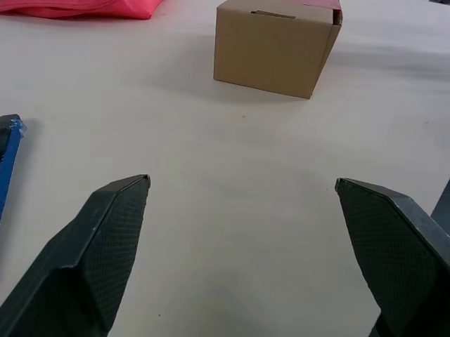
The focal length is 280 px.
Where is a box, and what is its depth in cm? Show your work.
Position in the image: (274, 43)
Edge pixels: (215, 43), (331, 49)
Span in pixels = √((331 − 215)² + (49 − 43)²) = 116 px
Physical span ≈ 9.0 cm
Distance from the camera = focal length × physical span ÷ span in pixels = 280 × 9.0 ÷ 116 = 21.7 cm
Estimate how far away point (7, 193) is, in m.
0.15
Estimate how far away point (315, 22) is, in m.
0.20
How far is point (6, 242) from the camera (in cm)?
12.6
